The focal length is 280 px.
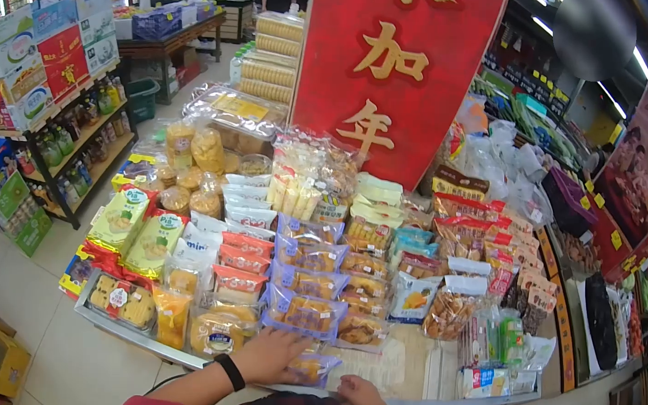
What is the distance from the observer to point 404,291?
29.72 inches

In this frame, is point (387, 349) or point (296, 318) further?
point (387, 349)

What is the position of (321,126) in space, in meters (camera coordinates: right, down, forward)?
(-0.002, -0.230, 0.839)

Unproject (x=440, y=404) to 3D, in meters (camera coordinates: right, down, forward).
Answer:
(0.366, 0.552, 0.600)

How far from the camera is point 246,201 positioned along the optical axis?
0.765 meters

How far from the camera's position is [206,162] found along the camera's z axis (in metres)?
0.759

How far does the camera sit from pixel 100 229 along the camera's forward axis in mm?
525

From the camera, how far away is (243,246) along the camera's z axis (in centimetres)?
68.9

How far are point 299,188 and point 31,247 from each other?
69.65 inches

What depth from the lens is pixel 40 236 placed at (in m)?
1.078

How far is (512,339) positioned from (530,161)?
4.704ft

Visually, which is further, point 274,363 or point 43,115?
point 43,115

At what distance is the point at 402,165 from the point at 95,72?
1741 millimetres

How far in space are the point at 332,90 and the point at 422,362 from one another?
2.722 ft

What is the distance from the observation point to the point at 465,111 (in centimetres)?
111.5

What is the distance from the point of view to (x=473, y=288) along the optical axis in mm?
735

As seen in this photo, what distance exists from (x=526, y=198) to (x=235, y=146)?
125.1 cm

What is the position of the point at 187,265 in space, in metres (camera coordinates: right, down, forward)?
(-0.326, 0.152, 0.608)

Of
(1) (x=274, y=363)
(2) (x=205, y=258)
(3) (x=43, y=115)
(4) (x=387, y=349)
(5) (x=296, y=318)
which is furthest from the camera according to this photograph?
(3) (x=43, y=115)

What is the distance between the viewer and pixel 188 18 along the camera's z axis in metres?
2.038

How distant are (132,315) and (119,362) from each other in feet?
2.369

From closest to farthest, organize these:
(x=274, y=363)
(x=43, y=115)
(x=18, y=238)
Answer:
(x=274, y=363) → (x=43, y=115) → (x=18, y=238)

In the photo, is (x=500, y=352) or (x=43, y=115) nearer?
(x=500, y=352)
